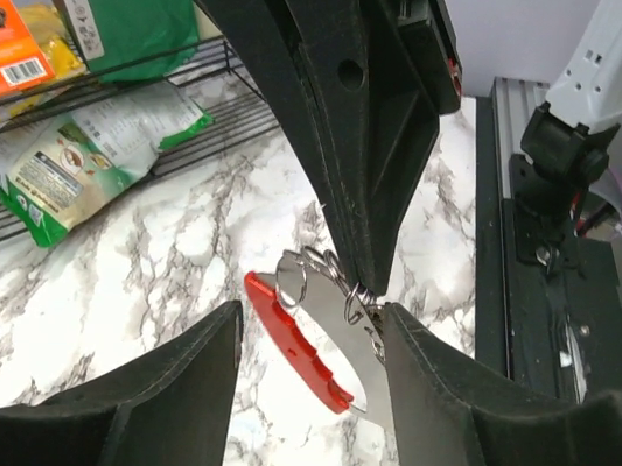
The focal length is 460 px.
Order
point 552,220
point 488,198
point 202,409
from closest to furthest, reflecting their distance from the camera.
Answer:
point 202,409, point 552,220, point 488,198

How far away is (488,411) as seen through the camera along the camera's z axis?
0.059 m

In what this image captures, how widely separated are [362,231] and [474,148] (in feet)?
1.853

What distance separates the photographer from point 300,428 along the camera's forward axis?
1.328 feet

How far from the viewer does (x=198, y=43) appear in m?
0.547

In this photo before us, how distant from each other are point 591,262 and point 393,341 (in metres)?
0.510

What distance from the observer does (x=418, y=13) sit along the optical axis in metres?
0.158

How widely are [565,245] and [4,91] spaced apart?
622 mm

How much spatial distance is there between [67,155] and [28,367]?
22.9 cm

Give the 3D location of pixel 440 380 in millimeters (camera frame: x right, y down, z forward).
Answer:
(24, 27, 81)

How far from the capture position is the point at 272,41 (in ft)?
0.477

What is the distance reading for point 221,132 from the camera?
695mm

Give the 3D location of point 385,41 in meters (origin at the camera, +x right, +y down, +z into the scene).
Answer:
(0.026, -0.065, 0.158)

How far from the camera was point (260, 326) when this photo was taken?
476mm

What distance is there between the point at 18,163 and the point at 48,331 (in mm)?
187

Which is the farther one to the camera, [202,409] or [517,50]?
[517,50]

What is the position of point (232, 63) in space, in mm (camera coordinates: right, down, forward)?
(-136, -295, 816)

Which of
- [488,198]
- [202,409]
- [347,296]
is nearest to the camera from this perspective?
[202,409]

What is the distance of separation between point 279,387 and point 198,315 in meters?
0.120

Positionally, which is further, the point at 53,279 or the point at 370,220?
the point at 53,279

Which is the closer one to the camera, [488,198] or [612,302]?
[612,302]

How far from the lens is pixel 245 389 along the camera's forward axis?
43.1 cm

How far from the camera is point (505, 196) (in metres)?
0.602
